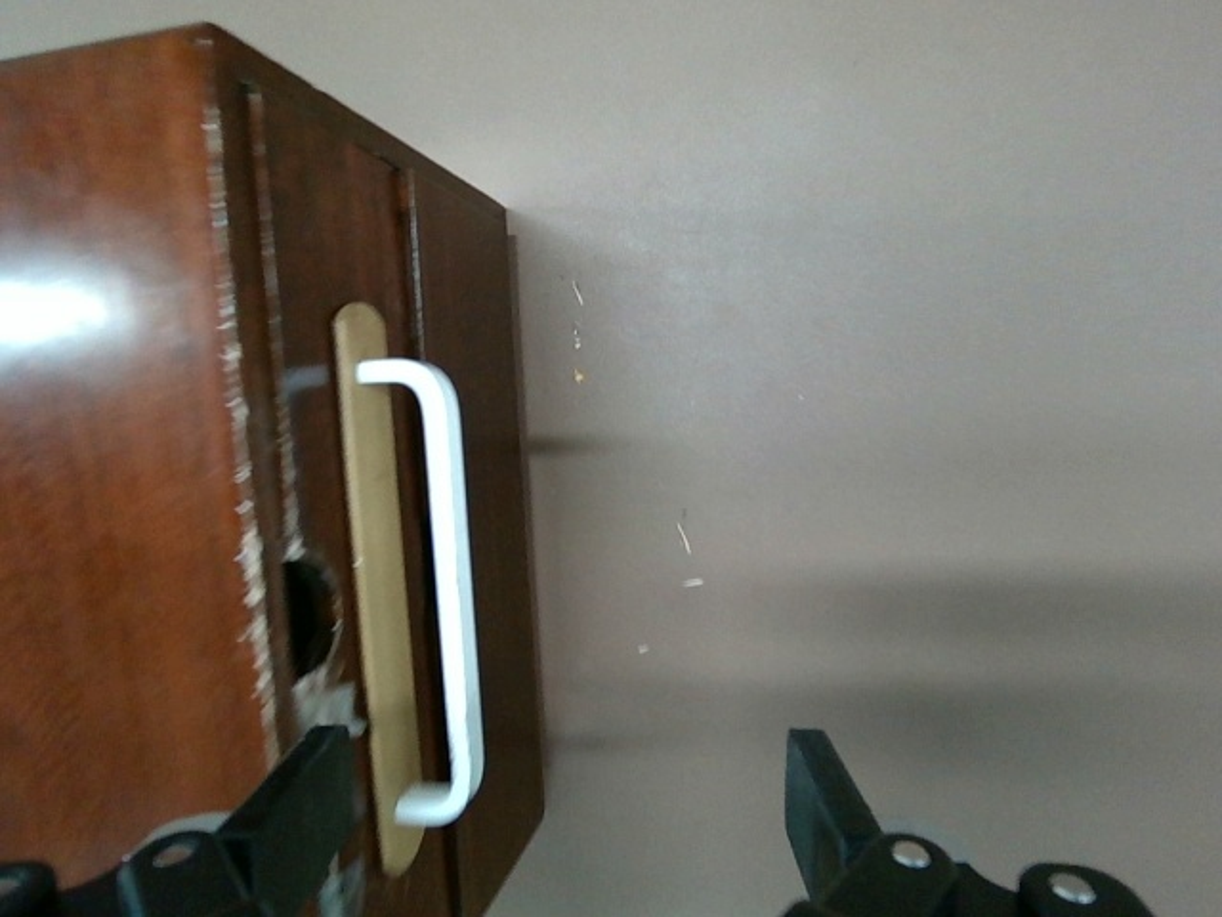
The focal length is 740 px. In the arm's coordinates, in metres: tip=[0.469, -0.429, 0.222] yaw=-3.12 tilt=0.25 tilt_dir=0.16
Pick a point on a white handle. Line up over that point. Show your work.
White handle: pixel (430, 803)
Where the gripper would land: (706, 529)
Offset right in the picture ≈ -0.075 m
Offset up in the picture ≈ -0.063 m
Picture right, in the arm's axes = (cos(yaw), sin(yaw)) = (cos(-3.12), sin(-3.12)) = (-1.000, -0.022)
Picture up, in the arm's axes = (-sin(yaw), cos(yaw)) = (0.022, -1.000)
Move = offset right × picture right + offset up × picture up = -0.075 × (-1.000, -0.022) + (-0.063) × (0.022, -1.000) = (0.074, 0.065) m
New position = tip + move = (0.469, -0.429) + (0.074, 0.065) = (0.543, -0.364) m
Length of the move = √(0.074² + 0.065²) = 0.098 m
Lined up before moving (within 0.02 m)? 0.098 ≥ 0.02, so no
